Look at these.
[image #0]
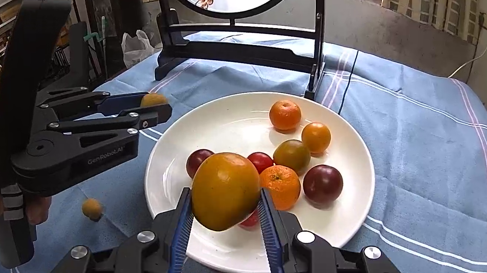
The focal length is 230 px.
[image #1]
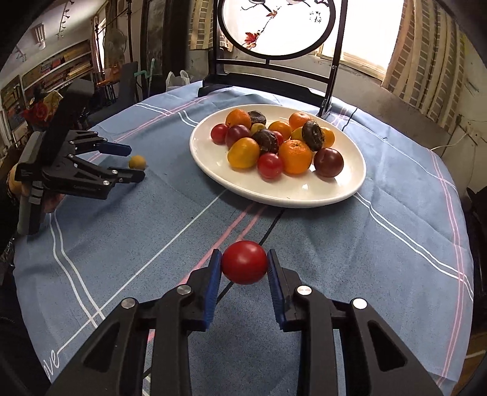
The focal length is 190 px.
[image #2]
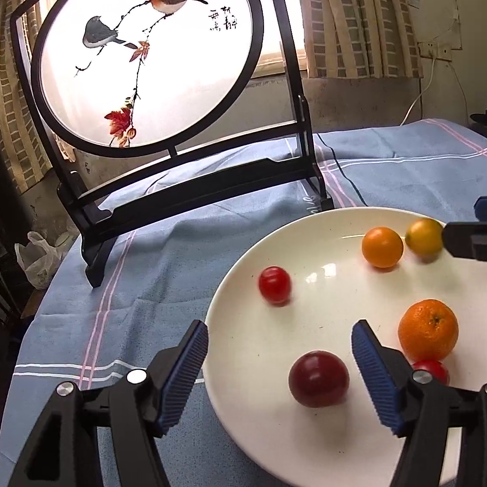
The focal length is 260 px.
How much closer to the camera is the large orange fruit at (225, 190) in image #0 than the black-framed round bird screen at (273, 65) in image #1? 264 millimetres
